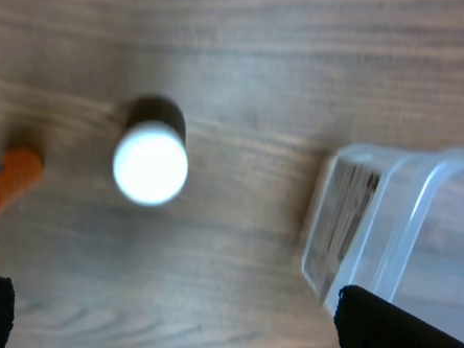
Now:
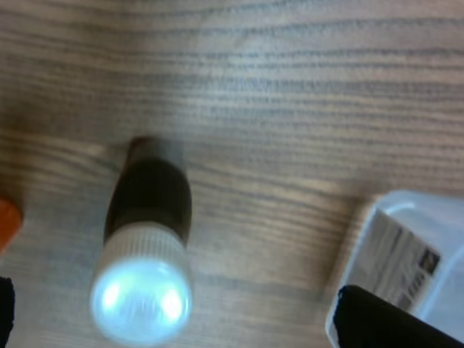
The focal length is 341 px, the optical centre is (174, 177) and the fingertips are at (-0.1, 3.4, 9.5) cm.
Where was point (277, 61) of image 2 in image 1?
[254, 35]
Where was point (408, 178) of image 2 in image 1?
[364, 134]
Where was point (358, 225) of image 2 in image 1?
[325, 174]
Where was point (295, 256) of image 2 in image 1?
[273, 203]
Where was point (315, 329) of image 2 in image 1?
[292, 270]
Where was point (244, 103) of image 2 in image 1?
[228, 70]
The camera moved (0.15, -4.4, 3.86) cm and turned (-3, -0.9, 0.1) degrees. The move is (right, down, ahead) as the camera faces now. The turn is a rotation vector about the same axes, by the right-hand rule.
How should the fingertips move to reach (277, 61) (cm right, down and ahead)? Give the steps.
In image 1: (254, 35)
Lens distortion: small
With the camera's turn undone = (254, 35) rotated by (3, 0.9, -0.1) degrees = (261, 13)
Shift in y = 13 − 61 = -48 px
Pixels from centre = 13 − 177 = -164 px
Depth = (focal length × move down − pixels from centre × move ahead) ÷ shift = (341 × (-4.4) − (-164) × 3.86) ÷ (-48) = (-1500.4 − (-633.04)) ÷ (-48) = -867.36 ÷ (-48) = 18.1 cm
Right of the camera = (x − centre x) × depth ÷ focal length = (277 − 174) × 18.1 ÷ 341 = 5.5 cm
Down from the camera = (y − centre y) × depth ÷ focal length = (61 − 177) × 18.1 ÷ 341 = -6.2 cm
From the fingertips = (right, down, depth) − fingertips = (5.5, -6.2, 18.1) − (-0.1, 3.4, 9.5) = (5.6, -9.6, 8.6) cm
Between the fingers? no
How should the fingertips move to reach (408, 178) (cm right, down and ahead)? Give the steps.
In image 1: (364, 134)
Lens distortion: small
With the camera's turn undone = (364, 134) rotated by (3, 0.9, -0.1) degrees = (373, 115)
Shift in y = 115 − 178 = -63 px
Pixels from centre = 115 − 177 = -62 px
Depth = (focal length × move down − pixels from centre × move ahead) ÷ shift = (341 × (-4.4) − (-62) × 3.86) ÷ (-63) = (-1500.4 − (-239.32)) ÷ (-63) = -1261.08 ÷ (-63) = 20.0 cm
Right of the camera ≈ 13.9 cm
Down from the camera ≈ 0.0 cm
From the fingertips = (right, down, depth) − fingertips = (13.9, 0.0, 20.0) − (-0.1, 3.4, 9.5) = (14.0, -3.4, 10.5) cm
Between the fingers? no
